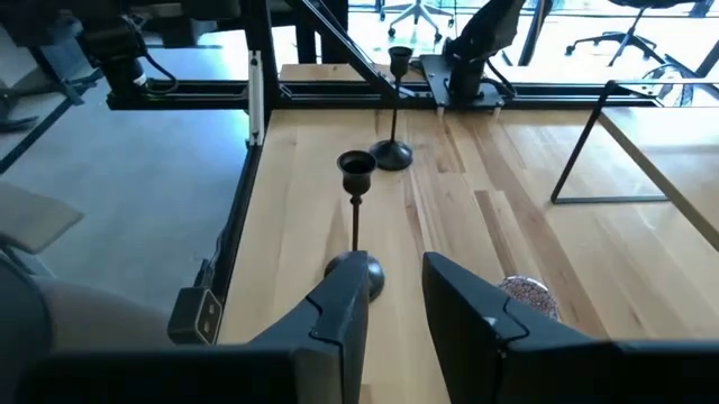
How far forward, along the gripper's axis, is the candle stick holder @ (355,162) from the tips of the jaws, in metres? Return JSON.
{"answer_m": 0.199}
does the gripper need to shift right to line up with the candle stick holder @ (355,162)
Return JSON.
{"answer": false}
